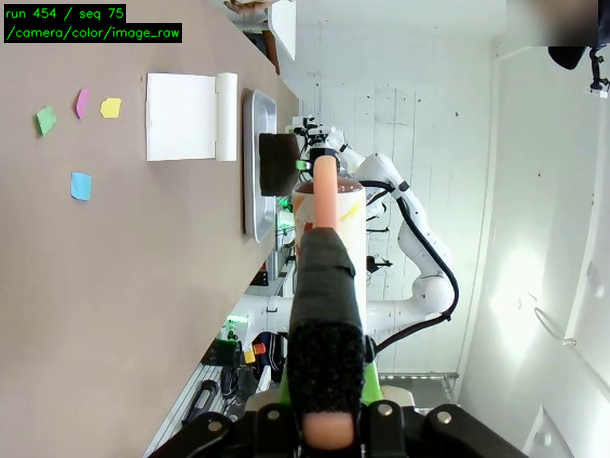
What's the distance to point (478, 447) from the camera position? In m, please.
0.08
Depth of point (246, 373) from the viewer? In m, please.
1.29
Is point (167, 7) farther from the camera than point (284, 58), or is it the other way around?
point (284, 58)
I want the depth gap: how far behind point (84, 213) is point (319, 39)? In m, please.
3.37
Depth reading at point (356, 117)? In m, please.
3.82
